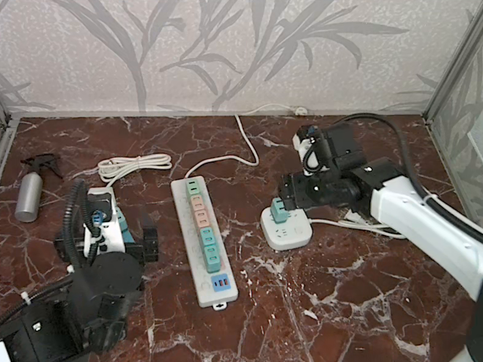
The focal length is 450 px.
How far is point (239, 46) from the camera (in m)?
1.13
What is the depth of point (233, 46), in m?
1.13
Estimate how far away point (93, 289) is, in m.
0.48
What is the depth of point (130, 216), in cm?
104.8
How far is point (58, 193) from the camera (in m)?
1.09
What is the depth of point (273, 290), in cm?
92.9
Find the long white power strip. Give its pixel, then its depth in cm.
(214, 290), 89.7 cm
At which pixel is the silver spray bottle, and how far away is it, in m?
(27, 204), 1.024 m
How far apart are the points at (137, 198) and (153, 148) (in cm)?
15.7
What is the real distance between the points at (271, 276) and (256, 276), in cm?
3.1
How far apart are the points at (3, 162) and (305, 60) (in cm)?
82.5
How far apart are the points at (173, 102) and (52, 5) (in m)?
0.41
